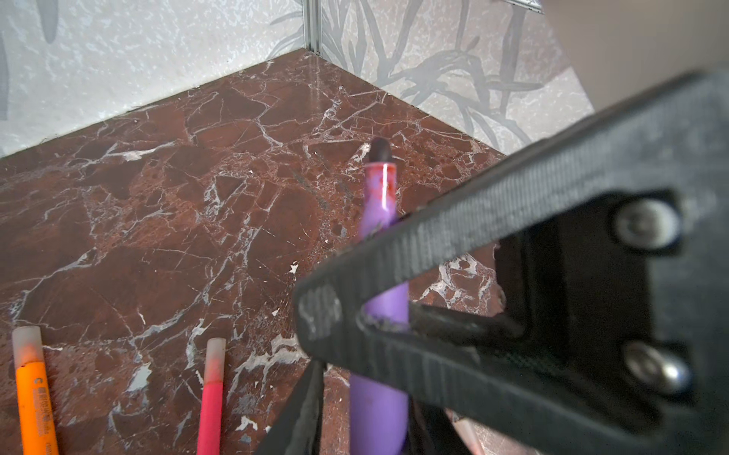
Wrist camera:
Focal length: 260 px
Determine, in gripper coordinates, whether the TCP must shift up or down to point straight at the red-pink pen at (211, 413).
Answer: down
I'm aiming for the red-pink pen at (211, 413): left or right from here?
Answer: left
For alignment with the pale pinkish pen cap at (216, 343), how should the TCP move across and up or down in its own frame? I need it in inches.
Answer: left by 5.2; down by 4.3
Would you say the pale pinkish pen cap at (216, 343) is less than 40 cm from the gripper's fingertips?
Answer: Yes.
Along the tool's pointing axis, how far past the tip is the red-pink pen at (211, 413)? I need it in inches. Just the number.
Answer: 2.4
